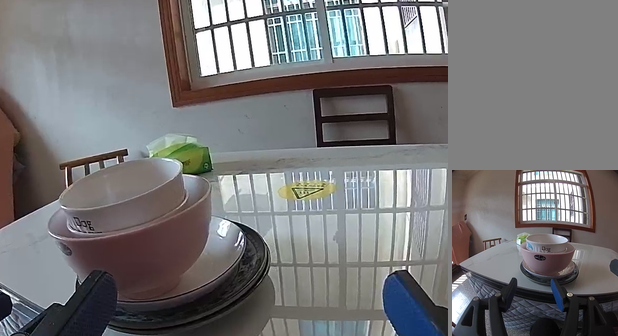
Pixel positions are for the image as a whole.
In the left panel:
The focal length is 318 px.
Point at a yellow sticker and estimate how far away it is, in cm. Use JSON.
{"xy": [308, 190], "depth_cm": 53.1}
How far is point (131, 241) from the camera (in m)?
0.198
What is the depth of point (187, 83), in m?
1.555
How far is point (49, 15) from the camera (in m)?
1.604
